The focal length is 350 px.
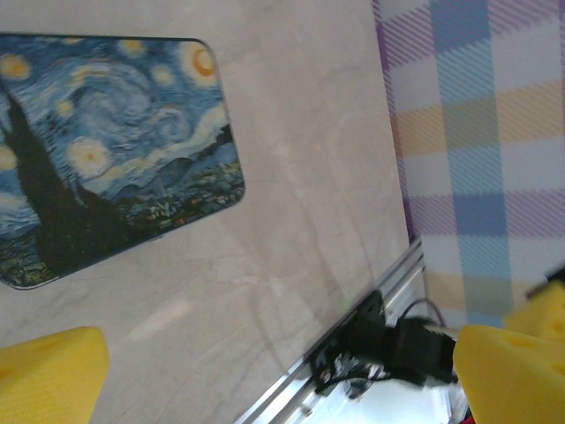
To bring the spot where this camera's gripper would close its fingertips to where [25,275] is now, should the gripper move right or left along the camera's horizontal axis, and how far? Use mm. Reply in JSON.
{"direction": "left", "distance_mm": 133}

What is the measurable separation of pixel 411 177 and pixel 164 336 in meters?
0.592

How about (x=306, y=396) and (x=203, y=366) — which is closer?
(x=203, y=366)

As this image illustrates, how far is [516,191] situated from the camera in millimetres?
610

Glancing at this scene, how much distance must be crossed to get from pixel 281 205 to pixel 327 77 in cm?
21.5

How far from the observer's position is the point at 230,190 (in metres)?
0.279

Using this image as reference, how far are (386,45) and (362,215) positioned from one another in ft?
1.162

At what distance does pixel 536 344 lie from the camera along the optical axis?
0.251ft

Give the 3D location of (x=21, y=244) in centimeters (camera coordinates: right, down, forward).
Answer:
(-13.3, 1.6, 17.8)

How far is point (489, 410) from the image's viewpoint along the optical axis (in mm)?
80

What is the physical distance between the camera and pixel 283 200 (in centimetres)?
43.6

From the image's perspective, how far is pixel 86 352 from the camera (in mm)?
84

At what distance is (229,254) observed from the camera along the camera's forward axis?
0.373 m

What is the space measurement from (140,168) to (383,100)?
0.529 metres

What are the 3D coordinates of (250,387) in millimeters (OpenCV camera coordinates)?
(-31, 197, 391)

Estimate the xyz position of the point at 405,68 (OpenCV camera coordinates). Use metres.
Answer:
(0.248, -0.279, 0.665)

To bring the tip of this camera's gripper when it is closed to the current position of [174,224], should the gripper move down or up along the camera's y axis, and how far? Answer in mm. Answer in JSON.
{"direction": "up", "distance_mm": 27}

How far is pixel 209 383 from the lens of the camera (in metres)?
0.352

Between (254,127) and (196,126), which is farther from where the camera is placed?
(254,127)

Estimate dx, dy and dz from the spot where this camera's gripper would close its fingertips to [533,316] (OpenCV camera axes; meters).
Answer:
(0.113, 0.011, 0.060)

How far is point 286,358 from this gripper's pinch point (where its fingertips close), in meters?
0.373

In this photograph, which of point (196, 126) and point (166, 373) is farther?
point (166, 373)

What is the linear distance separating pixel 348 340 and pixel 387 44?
1.813 feet

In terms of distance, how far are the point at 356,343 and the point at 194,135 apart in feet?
1.276

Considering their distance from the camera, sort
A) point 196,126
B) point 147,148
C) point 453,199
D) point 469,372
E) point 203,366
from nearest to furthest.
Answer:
point 469,372
point 147,148
point 196,126
point 203,366
point 453,199

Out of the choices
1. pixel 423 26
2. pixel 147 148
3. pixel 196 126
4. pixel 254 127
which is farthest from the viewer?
pixel 423 26

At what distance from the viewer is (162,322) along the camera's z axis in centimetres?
31.6
